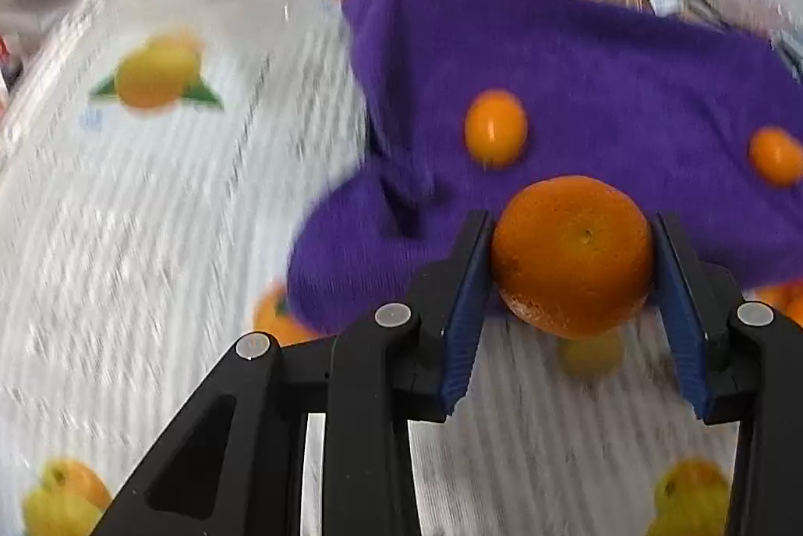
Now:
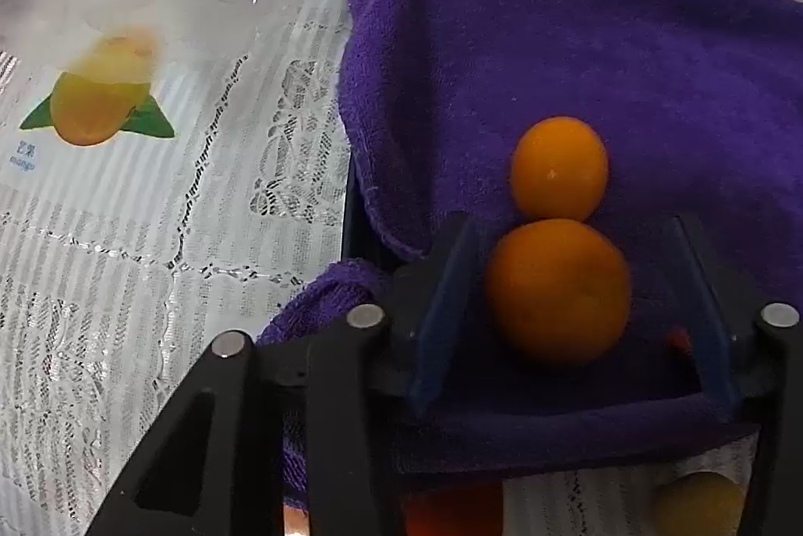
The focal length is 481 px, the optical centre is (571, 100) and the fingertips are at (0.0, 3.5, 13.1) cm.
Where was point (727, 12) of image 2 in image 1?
[630, 30]
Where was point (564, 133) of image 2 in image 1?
[498, 101]
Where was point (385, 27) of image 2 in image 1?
[377, 41]
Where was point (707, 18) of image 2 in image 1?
[614, 32]
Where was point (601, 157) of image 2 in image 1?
[522, 118]
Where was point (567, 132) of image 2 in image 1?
[500, 101]
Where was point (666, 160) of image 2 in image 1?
[572, 129]
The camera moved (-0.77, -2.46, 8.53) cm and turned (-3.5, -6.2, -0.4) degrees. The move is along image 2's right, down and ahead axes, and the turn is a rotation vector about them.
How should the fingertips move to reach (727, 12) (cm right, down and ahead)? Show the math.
In image 1: (630, 30)
Lens distortion: too large to triangulate
Depth by eye ~ 26.5 cm
Right of the camera ~ 9.0 cm
Down from the camera ~ -5.1 cm
From the fingertips = (right, down, depth) - fingertips = (9.0, -5.1, 26.5) - (0.0, 3.5, 13.1) = (9.0, -8.6, 13.4) cm
Is that point where the fingertips would close? no
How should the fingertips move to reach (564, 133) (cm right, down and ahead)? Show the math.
In image 1: (498, 101)
Lens distortion: small
Corrected for the turn = (498, 101) rotated by (3.5, 6.2, 0.4) degrees = (551, 71)
Shift in y = 71 - 133 = -62 px
Pixels from centre = 71 - 100 = -29 px
Depth = (focal length * move down - pixels from centre * move ahead) / shift = (481 * (-2.46) - (-29) * 8.53) / (-62) = (-1183.26 - (-247.37)) / (-62) = -935.89 / (-62) = 15.1 cm
Right of the camera = (x - centre x) * depth / focal length = (564 - 571) * 15.1 / 481 = -0.2 cm
Down from the camera = (y - centre y) * depth / focal length = (133 - 100) * 15.1 / 481 = 1.0 cm
From the fingertips = (right, down, depth) - fingertips = (-0.2, 1.0, 15.1) - (0.0, 3.5, 13.1) = (-0.2, -2.5, 2.0) cm
Is that point where the fingertips would close? no
